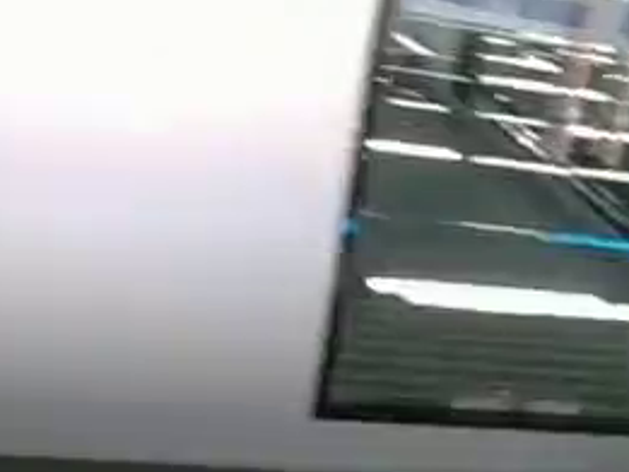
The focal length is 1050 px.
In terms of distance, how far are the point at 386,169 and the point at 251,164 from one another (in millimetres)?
423

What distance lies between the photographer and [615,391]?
3521 mm

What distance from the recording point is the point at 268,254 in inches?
125.35

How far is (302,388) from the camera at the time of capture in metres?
3.332

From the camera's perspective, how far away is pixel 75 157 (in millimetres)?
3021

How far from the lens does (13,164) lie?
3.003 meters

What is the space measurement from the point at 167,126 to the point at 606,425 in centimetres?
179.2

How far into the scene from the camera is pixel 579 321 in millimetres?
3443

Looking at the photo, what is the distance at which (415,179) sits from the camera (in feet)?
10.674

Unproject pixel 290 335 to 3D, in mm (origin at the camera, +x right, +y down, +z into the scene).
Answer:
(-68, 317, 3273)

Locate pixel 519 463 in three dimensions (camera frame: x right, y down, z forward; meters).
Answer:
(0.708, 0.786, 3.498)

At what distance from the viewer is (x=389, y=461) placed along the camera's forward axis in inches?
135.62

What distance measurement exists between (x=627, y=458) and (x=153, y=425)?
161.9 cm

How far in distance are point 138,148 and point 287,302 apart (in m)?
0.642

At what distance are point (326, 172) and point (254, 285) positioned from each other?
1.346 ft

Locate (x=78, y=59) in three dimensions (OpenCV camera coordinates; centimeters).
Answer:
(-62.5, -46.9, 293.9)

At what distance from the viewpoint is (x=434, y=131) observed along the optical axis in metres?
3.220

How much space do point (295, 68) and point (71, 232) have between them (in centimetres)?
79.4
